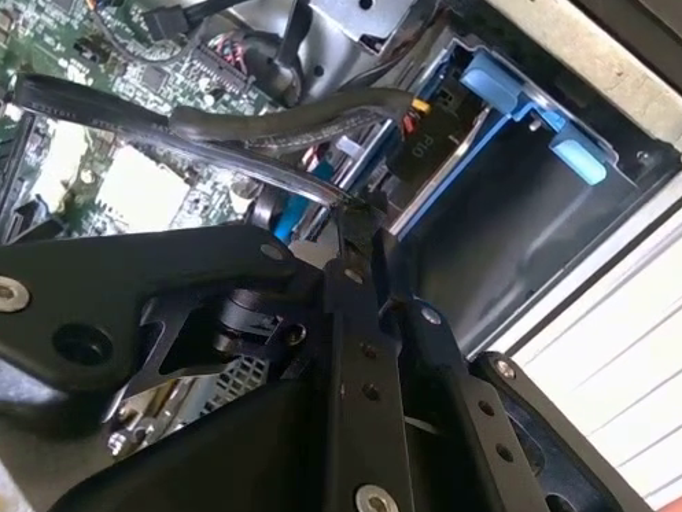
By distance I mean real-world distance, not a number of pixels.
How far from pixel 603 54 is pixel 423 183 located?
0.060 metres

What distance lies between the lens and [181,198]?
0.321 m

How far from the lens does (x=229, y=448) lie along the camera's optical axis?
0.232 feet

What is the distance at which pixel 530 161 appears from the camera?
24.2cm

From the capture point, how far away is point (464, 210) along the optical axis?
0.275 m

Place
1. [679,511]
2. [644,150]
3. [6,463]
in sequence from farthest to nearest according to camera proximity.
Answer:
[679,511] > [644,150] > [6,463]

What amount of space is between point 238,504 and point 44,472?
23 millimetres

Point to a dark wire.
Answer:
(249, 120)

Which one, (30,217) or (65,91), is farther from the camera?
(30,217)

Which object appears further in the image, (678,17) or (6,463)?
(678,17)

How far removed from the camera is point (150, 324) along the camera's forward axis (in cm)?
8.8

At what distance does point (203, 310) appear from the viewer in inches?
4.05

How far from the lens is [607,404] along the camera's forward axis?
1.245 ft

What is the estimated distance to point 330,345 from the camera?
91 mm

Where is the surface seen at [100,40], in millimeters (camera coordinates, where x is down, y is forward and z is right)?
(-116, 292, -129)

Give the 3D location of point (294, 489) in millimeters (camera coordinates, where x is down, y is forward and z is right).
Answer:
(30, 69, -6)

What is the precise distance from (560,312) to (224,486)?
126mm
